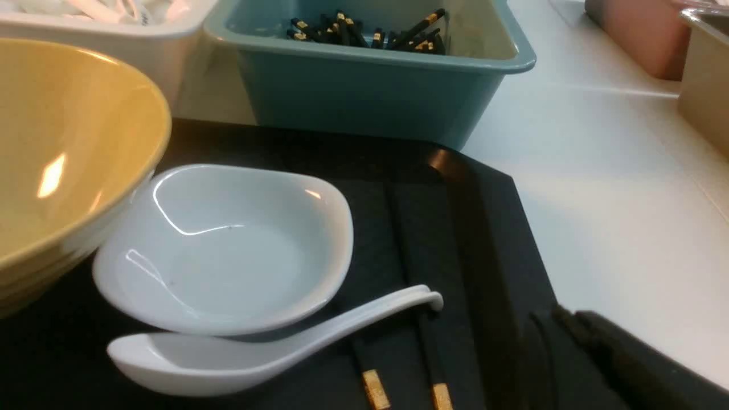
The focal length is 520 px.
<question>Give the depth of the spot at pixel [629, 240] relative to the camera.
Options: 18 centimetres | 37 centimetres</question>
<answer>37 centimetres</answer>
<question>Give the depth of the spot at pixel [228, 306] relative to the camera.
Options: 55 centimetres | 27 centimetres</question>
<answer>27 centimetres</answer>
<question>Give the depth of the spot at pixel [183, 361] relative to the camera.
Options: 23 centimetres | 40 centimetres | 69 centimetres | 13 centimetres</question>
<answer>23 centimetres</answer>
